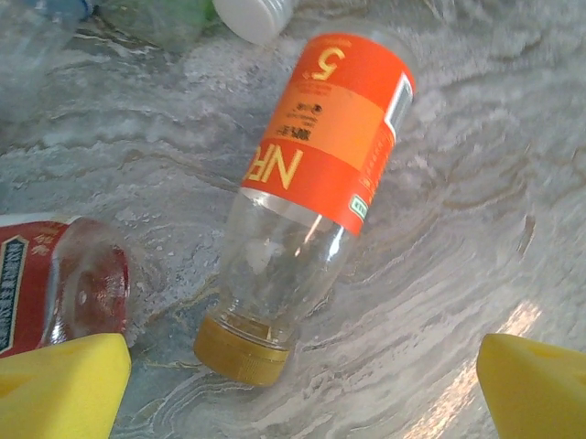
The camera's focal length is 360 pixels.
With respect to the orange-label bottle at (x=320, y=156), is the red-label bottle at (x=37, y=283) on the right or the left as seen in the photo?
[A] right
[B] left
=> B
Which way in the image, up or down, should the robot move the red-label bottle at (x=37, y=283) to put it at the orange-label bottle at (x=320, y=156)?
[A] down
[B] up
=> B
